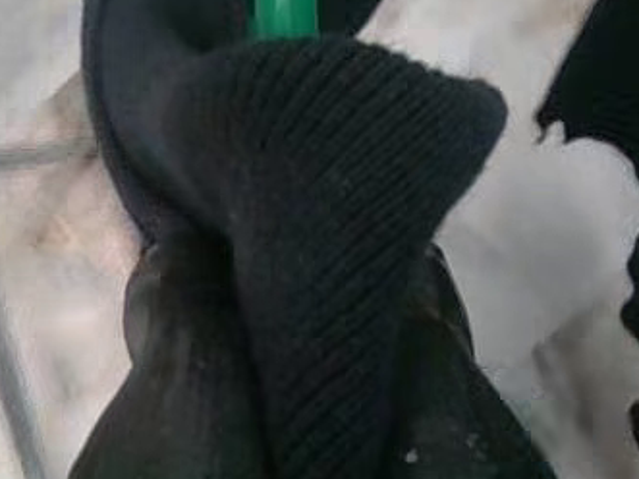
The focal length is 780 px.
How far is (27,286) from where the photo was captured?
820 mm

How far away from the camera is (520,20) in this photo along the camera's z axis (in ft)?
3.204

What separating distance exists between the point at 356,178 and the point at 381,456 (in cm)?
2.1

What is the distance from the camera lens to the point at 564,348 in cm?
80.7

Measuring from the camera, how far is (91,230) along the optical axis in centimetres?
84.9

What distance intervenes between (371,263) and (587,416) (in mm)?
776

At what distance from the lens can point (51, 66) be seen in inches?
37.45

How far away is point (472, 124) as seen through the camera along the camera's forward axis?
0.208 feet

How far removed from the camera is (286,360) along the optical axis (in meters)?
0.058

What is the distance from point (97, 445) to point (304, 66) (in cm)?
3.3

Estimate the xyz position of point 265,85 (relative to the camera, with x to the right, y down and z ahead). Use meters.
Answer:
(-0.004, -0.012, 0.061)

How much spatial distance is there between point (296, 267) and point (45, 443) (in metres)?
0.767

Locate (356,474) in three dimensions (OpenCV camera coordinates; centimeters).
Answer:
(0.2, 1.7, 5.6)

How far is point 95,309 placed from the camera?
31.75 inches

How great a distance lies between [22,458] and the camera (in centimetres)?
64.8

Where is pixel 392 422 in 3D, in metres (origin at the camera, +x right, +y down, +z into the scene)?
(0.005, 0.014, 0.059)
